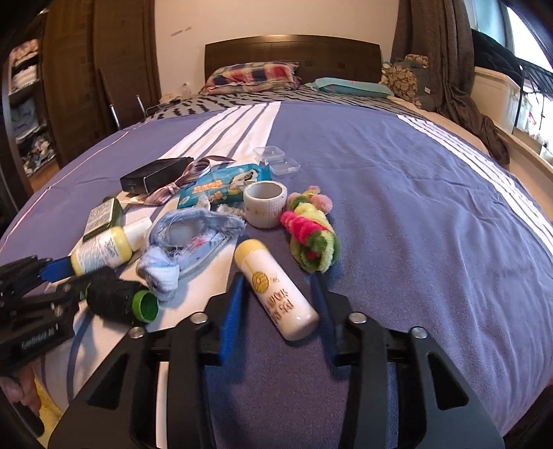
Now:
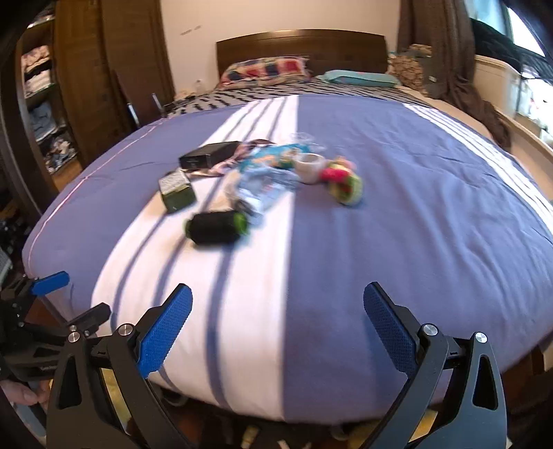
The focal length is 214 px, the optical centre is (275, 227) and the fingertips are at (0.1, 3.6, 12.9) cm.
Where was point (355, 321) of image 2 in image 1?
out of view
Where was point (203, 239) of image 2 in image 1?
[104, 316]
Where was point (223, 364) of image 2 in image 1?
out of view
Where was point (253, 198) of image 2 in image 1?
[164, 267]
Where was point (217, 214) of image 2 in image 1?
[116, 288]
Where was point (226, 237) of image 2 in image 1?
[126, 323]
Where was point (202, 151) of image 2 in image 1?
[146, 170]
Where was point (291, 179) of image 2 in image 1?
[233, 227]
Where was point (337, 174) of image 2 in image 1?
[296, 228]
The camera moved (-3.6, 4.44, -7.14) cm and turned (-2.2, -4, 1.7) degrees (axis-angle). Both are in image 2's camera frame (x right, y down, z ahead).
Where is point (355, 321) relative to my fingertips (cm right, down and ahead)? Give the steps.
Same point in image 1: out of view, so can't triangulate
Depth by eye ≈ 12.1 cm
Right of the camera ≈ 5.1 cm
Down from the camera ≈ 6.0 cm
From the fingertips = (right, down, depth) - fingertips = (5.1, 6.0, 12.1) - (0.1, 3.6, 12.9) = (5.0, 2.4, -0.8) cm
Between the fingers? no
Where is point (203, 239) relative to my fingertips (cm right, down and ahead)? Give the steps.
Same point in image 1: (104, 316)
Lens distortion: too large to triangulate
Depth by eye ≈ 17.0 cm
Right of the camera ≈ -6.0 cm
Down from the camera ≈ 1.0 cm
From the fingertips = (right, down, depth) - fingertips = (-6.0, 1.0, 17.0) - (0.1, 3.6, 12.9) = (-6.1, -2.6, 4.1) cm
Between the fingers? no
